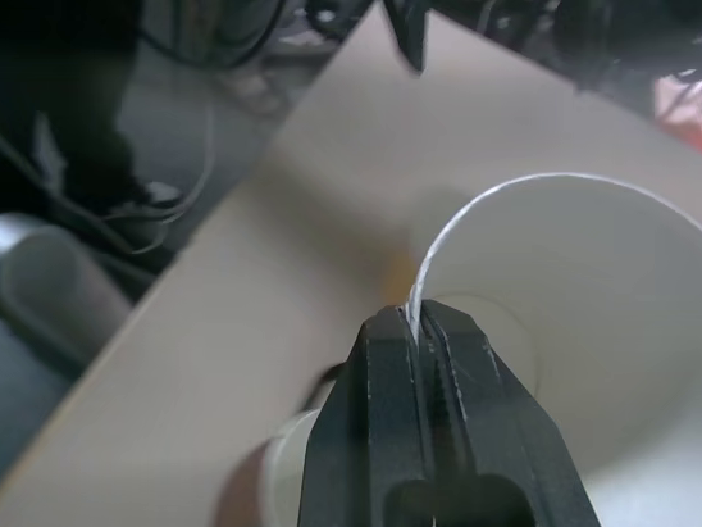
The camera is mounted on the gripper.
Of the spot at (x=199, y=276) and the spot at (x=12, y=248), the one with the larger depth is the spot at (x=12, y=248).
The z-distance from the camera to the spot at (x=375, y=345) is 74 millimeters.
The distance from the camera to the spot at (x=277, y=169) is 430 millimeters.
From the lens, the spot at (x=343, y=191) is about 436 millimeters away.
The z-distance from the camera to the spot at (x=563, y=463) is 60 millimeters.
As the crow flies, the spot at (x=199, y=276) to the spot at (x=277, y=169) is 126 millimeters.
